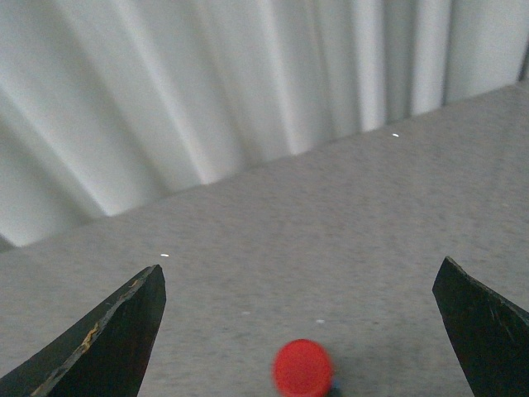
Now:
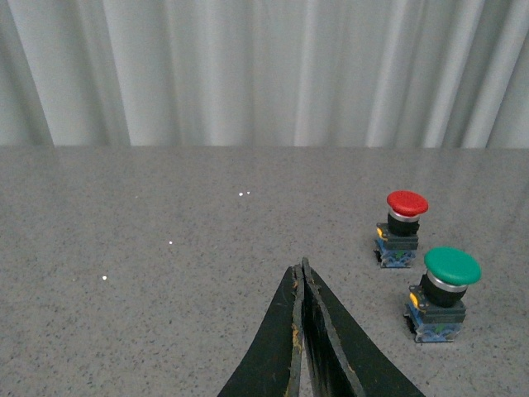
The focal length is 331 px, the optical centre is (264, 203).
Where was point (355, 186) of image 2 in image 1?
[278, 242]
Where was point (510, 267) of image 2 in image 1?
hidden
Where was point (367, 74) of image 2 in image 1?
[259, 68]
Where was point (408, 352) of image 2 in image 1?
out of view
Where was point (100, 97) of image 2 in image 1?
out of view
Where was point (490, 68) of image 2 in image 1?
[420, 4]
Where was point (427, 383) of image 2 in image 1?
out of view
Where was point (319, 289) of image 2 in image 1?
on the gripper
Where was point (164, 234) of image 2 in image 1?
out of view
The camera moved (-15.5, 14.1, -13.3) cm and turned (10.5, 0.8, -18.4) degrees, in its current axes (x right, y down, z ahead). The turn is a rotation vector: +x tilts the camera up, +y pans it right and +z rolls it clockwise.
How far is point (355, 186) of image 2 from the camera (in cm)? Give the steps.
Match in image 1: (278, 242)
Lens distortion: small
Corrected for the turn = (278, 242) rotated by (-10.5, -0.8, 18.4) degrees = (250, 306)
Parallax in y = 306 − 186 = 120 px
Pixels from centre = 306 − 203 = 103 px
Depth = (focal length × move down − pixels from centre × move ahead) ÷ parallax = (331 × 14.1 − 103 × (-13.3)) ÷ 120 = (4667.1 − (-1369.9)) ÷ 120 = 6037 ÷ 120 = 50.3 cm
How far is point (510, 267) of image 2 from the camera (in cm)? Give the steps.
Match in image 1: hidden, so can't triangulate
Estimated depth ≈ 34.8 cm
